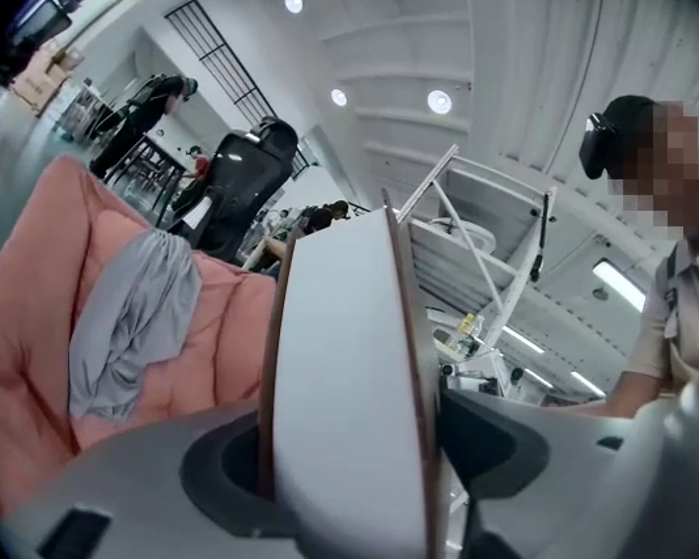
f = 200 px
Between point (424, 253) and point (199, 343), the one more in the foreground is point (199, 343).
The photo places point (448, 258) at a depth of 0.967 meters.
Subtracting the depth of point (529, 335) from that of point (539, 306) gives -1.193 meters.
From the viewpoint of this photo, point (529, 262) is 0.592 meters away.
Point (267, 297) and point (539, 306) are 3.897 meters apart.
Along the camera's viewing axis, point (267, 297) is 0.592 meters out.
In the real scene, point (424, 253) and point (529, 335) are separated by 4.948 meters, point to point.
